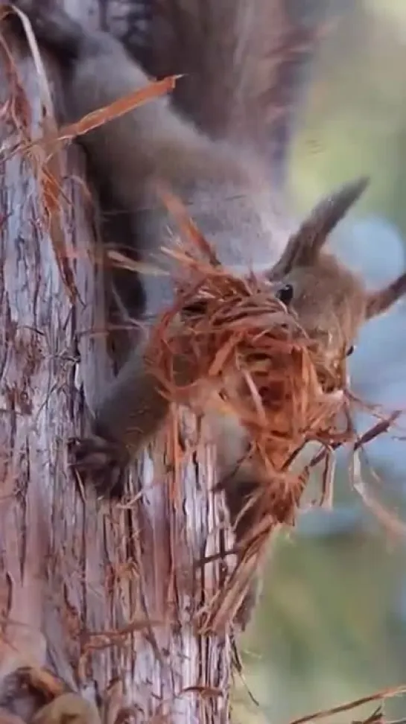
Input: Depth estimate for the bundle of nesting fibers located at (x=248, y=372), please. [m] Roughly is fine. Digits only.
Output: 0.42
